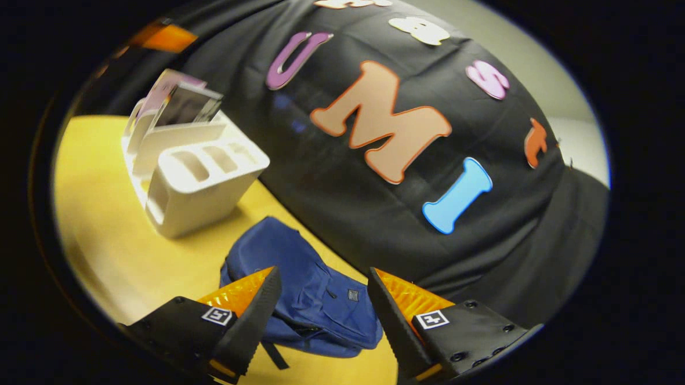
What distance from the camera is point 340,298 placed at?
36.6cm

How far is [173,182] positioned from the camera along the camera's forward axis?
0.613 feet

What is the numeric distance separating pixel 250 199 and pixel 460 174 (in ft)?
2.348

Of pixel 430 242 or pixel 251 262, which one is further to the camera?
pixel 430 242

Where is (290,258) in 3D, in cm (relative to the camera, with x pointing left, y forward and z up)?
(11.1, 37.0, -16.4)

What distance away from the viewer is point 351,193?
0.572 meters

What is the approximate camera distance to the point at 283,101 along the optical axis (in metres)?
0.518

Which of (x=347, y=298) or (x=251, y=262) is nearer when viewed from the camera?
(x=251, y=262)

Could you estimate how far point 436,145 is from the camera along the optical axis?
0.507 metres

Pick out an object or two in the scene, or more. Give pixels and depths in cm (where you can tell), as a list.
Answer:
- blue schoolbag (303, 257): 40.4 cm
- dark book (184, 104)
- bookshelf (193, 176): 28.0 cm
- yellow table (100, 222)

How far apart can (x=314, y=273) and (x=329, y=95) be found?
1.788ft

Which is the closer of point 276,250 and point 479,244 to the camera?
point 276,250

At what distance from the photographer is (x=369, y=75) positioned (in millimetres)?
438

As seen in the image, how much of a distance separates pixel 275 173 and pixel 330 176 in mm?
202

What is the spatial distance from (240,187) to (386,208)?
424mm

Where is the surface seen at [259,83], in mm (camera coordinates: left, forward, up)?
(297, 516, 454)

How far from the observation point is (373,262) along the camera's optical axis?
0.638m

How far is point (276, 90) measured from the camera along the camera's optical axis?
1.695 ft
